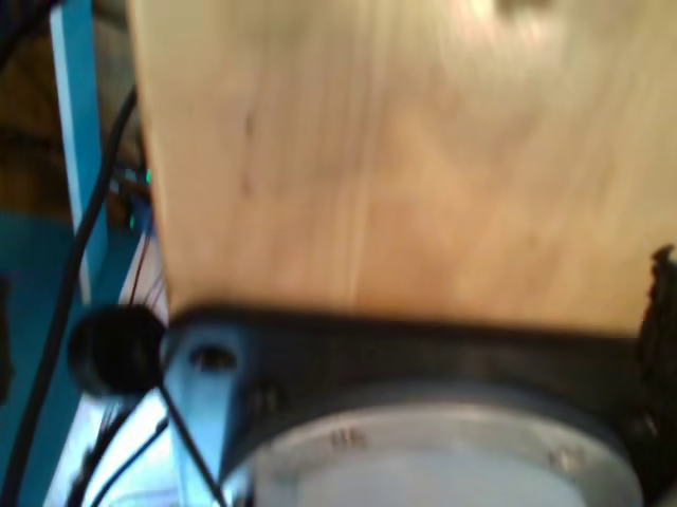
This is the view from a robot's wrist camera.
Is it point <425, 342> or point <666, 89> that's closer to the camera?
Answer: point <666, 89>
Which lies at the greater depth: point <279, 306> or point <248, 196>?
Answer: point <279, 306>
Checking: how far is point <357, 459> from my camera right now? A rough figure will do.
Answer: 16 cm
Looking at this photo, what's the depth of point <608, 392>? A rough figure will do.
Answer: 16 cm
